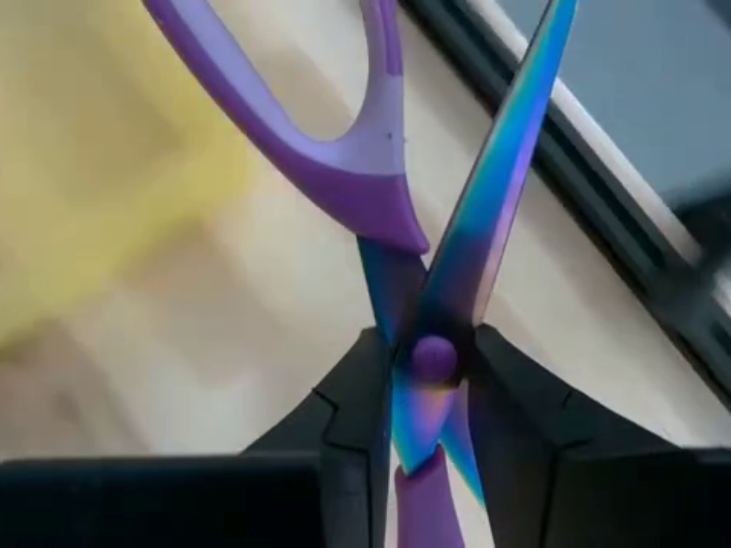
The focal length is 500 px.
farther from viewpoint point 434,312 vs point 252,31	point 252,31
point 316,186 depth from viewpoint (inches)	4
point 43,41 camera range (inches)	9
camera-to-point 229,197 distance (inches)	9
range to point 153,162 (inches)	9
range to point 174,303 (inches)	9
